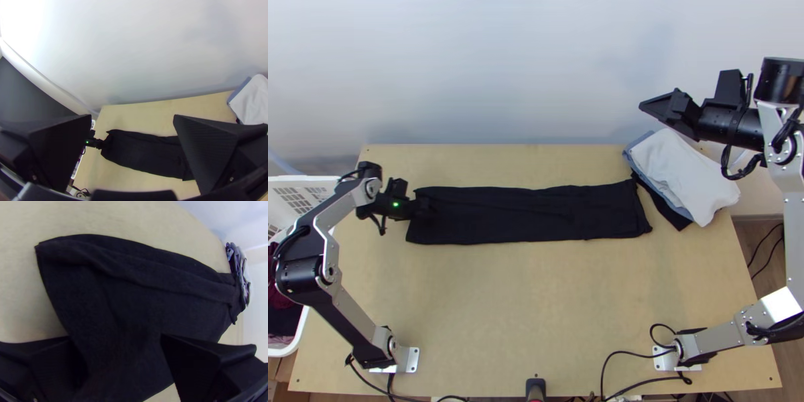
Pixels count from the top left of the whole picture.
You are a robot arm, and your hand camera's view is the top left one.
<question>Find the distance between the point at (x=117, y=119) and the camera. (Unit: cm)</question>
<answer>82.6cm</answer>
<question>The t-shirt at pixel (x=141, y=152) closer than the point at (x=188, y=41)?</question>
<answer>No</answer>
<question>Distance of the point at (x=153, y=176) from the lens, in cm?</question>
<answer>47.0cm</answer>
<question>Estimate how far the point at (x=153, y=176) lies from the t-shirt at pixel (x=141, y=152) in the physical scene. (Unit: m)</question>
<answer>0.133m</answer>
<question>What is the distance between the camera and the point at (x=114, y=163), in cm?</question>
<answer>64.5cm</answer>
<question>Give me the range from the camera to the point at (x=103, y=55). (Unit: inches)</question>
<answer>23.4in</answer>
